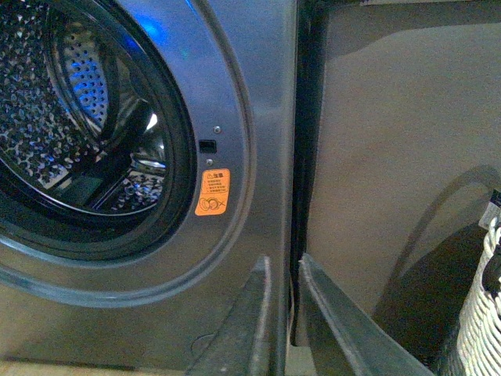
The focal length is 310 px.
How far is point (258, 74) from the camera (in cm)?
28.1
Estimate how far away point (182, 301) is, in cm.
44.8
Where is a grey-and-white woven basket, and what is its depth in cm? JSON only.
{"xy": [481, 313], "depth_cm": 28.2}
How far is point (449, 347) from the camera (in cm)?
33.9
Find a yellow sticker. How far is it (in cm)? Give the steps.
Pixel: (212, 193)
Edge pixels: (200, 190), (229, 195)
Span in pixels = √((229 − 200)² + (195 − 190)²) = 29 px
True span ≈ 3.3 cm
Depth = focal length × true span ÷ span in pixels = 310 × 3.3 ÷ 29 = 35.3 cm
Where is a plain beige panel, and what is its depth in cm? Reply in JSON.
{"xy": [391, 157], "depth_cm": 32.9}
